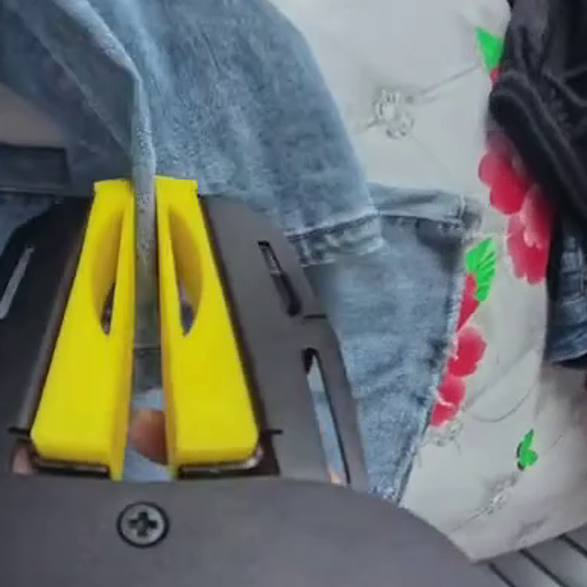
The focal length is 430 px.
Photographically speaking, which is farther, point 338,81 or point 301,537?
point 338,81

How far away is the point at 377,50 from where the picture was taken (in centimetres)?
30.3

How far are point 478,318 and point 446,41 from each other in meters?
0.23

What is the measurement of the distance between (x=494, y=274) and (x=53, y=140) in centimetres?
36.5

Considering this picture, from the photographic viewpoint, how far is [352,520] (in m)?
0.06

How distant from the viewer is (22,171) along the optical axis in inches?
8.76

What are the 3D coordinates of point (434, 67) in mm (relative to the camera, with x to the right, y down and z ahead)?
(128, -172, 324)

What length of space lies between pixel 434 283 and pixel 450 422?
134mm

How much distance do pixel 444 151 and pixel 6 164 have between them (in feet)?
1.08

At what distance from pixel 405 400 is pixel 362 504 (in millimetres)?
284

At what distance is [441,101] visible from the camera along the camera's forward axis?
0.33m

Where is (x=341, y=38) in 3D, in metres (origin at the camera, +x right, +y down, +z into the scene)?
(0.048, -0.184, 0.291)

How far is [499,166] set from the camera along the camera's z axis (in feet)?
1.18

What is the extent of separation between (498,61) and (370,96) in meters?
0.15

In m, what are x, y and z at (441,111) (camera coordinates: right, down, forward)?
(0.128, -0.136, 0.330)

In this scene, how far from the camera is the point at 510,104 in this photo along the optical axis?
32.3cm

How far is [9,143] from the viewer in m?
0.22

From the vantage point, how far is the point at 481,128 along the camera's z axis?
34.7 centimetres

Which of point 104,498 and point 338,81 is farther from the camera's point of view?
point 338,81

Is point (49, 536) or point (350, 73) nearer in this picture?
point (49, 536)

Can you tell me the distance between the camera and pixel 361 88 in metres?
0.30
